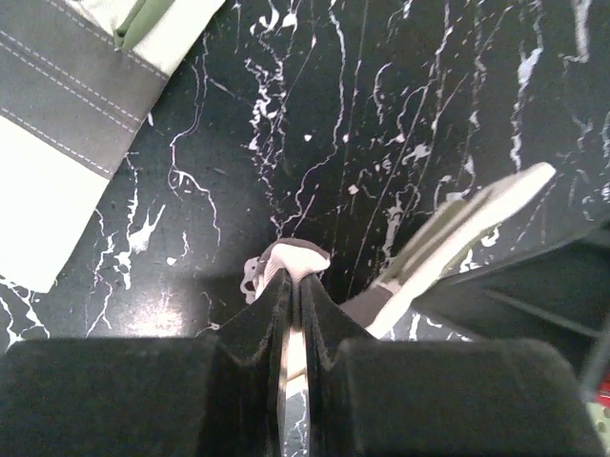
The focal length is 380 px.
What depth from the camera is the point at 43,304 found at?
250 millimetres

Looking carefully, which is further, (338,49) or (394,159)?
(394,159)

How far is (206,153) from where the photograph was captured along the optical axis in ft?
0.807

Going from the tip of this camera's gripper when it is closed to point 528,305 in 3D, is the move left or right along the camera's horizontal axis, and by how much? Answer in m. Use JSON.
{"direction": "right", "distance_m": 0.101}

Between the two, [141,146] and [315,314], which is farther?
[141,146]

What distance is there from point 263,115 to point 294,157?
0.034 metres

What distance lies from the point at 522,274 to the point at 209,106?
0.201 meters

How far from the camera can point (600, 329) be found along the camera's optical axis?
0.140 meters

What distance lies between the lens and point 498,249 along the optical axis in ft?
0.973

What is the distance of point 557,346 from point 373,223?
145 millimetres

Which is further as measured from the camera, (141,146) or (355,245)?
(355,245)

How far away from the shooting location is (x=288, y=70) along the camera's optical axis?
0.243m

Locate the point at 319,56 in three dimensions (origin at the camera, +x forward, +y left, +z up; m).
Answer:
(0.244, -0.014, 0.115)

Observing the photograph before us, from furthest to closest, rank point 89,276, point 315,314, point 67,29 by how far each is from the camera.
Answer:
point 89,276 > point 67,29 > point 315,314

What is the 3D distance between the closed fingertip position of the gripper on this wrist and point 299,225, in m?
0.120

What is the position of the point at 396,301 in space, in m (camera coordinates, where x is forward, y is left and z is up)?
(0.163, -0.043, -0.030)

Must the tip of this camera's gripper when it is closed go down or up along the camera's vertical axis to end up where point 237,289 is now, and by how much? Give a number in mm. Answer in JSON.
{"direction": "down", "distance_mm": 23}

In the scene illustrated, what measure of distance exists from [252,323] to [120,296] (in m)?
0.203

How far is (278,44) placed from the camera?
0.783 feet

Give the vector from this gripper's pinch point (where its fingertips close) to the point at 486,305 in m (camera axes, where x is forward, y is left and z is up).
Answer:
(0.023, -0.088, -0.015)

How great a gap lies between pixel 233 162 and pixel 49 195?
0.378 ft

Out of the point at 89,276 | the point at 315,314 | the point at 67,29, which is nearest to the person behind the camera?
the point at 315,314

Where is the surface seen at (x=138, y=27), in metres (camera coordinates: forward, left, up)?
(0.214, 0.092, 0.119)

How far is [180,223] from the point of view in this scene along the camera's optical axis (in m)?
0.253

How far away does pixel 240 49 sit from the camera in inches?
9.29

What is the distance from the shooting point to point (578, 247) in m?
0.155

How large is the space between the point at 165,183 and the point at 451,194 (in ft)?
0.674
